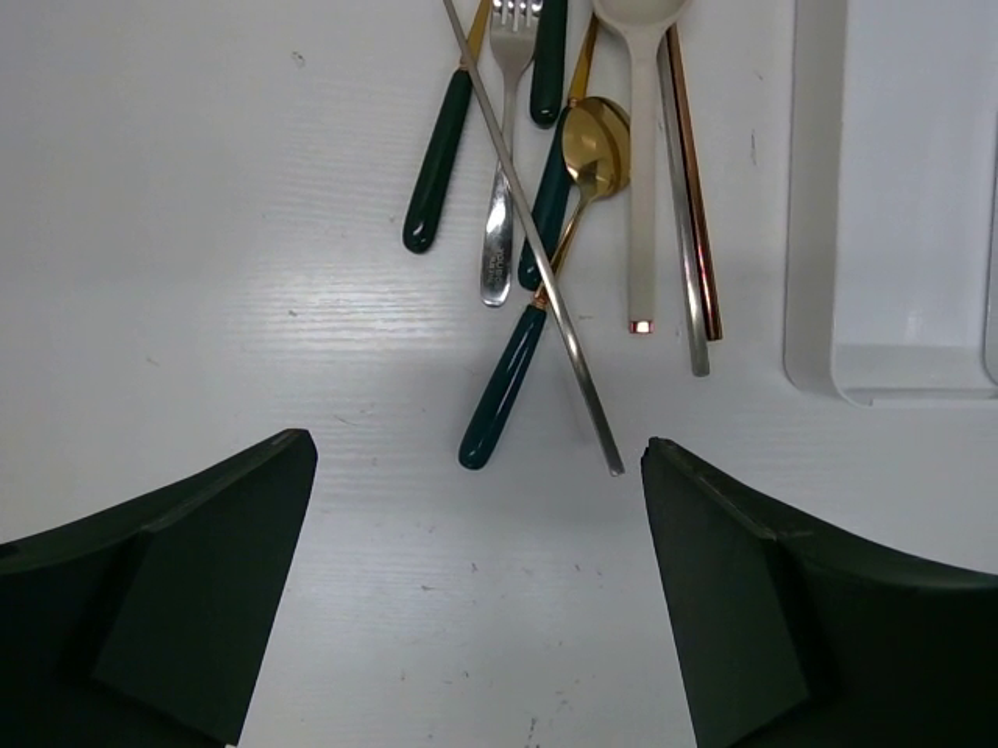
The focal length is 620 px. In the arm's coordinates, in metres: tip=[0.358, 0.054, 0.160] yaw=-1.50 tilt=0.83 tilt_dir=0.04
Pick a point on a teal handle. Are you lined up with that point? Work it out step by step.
Teal handle: at (501, 393)
Spot straight below the gripper: (475, 399)
Error right in the picture ≈ 0.011 m
Error up in the picture ≈ 0.003 m
Picture right, in the arm's axes = (cos(yaw), sin(yaw)) = (cos(-1.50), sin(-1.50)) = (0.071, -0.997)
Picture up, in the arm's axes = (-sin(yaw), cos(yaw)) = (0.997, 0.071)
Move = error right × picture right + error up × picture up = 0.011 × (0.071, -0.997) + 0.003 × (0.997, 0.071) = (0.004, -0.011) m
Target = tip + move = (0.358, 0.054) + (0.004, -0.011) = (0.362, 0.043) m
Distance to move = √(0.004² + (-0.011)²) = 0.012 m
Lined up (within 0.02 m)? 0.012 < 0.02, so yes
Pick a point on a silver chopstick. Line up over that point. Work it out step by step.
Silver chopstick: at (573, 346)
Spot straight below the gripper: (475, 399)
Error right in the picture ≈ 0.043 m
Error up in the picture ≈ 0.025 m
Picture right, in the arm's axes = (cos(yaw), sin(yaw)) = (cos(-1.50), sin(-1.50)) = (0.071, -0.997)
Picture up, in the arm's axes = (-sin(yaw), cos(yaw)) = (0.997, 0.071)
Move = error right × picture right + error up × picture up = 0.043 × (0.071, -0.997) + 0.025 × (0.997, 0.071) = (0.028, -0.041) m
Target = tip + move = (0.358, 0.054) + (0.028, -0.041) = (0.386, 0.013) m
Distance to move = √(0.028² + (-0.041)²) = 0.050 m
Lined up already (within 0.02 m)? 0.050 ≥ 0.02, so no
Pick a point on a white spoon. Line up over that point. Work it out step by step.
White spoon: at (643, 22)
Spot straight below the gripper: (475, 399)
Error right in the picture ≈ 0.070 m
Error up in the picture ≈ 0.164 m
Picture right, in the arm's axes = (cos(yaw), sin(yaw)) = (cos(-1.50), sin(-1.50)) = (0.071, -0.997)
Picture up, in the arm's axes = (-sin(yaw), cos(yaw)) = (0.997, 0.071)
Move = error right × picture right + error up × picture up = 0.070 × (0.071, -0.997) + 0.164 × (0.997, 0.071) = (0.168, -0.058) m
Target = tip + move = (0.358, 0.054) + (0.168, -0.058) = (0.526, -0.004) m
Distance to move = √(0.168² + (-0.058)²) = 0.178 m
Lined up already (within 0.02 m)? 0.178 ≥ 0.02, so no
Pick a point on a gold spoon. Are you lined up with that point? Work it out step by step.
Gold spoon: at (598, 136)
Spot straight below the gripper: (475, 399)
Error right in the picture ≈ 0.054 m
Error up in the picture ≈ 0.121 m
Picture right, in the arm's axes = (cos(yaw), sin(yaw)) = (cos(-1.50), sin(-1.50)) = (0.071, -0.997)
Picture up, in the arm's axes = (-sin(yaw), cos(yaw)) = (0.997, 0.071)
Move = error right × picture right + error up × picture up = 0.054 × (0.071, -0.997) + 0.121 × (0.997, 0.071) = (0.124, -0.045) m
Target = tip + move = (0.358, 0.054) + (0.124, -0.045) = (0.482, 0.009) m
Distance to move = √(0.124² + (-0.045)²) = 0.132 m
Lined up (within 0.02 m)? 0.132 ≥ 0.02, so no
